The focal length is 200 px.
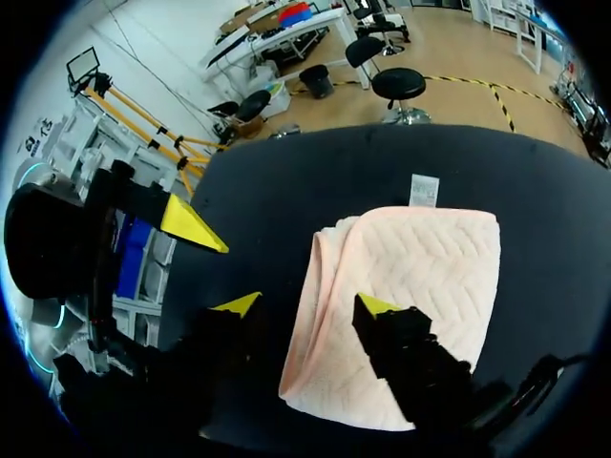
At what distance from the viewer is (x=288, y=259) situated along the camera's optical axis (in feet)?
0.852

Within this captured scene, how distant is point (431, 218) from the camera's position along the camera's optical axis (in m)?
0.191

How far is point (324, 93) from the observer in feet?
4.555

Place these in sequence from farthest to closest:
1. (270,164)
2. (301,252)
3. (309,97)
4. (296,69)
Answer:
(296,69), (309,97), (270,164), (301,252)

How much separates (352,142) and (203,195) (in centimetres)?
34.3

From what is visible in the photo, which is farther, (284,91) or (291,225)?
(284,91)

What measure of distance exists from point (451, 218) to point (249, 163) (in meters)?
0.347

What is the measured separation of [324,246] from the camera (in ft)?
0.685

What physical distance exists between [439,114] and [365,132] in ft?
3.841

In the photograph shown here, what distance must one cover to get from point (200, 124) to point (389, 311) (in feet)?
6.926

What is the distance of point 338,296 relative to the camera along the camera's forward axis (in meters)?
0.187

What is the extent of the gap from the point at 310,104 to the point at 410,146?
1598 millimetres

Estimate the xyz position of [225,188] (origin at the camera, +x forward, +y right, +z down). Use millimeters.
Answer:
(377, -171, -78)

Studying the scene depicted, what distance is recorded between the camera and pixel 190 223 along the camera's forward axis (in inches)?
3.63

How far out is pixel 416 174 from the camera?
0.216 metres

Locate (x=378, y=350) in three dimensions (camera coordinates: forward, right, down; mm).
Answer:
(70, 29, 53)

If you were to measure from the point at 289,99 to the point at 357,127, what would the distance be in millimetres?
1701

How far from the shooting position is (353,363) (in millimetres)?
157

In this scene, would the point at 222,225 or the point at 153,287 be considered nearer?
the point at 222,225

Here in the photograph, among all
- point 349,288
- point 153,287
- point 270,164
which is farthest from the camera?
point 153,287

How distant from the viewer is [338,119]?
1298mm

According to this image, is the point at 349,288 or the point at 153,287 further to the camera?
the point at 153,287

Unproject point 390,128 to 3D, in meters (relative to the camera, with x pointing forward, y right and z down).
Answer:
(0.249, 0.117, -0.143)
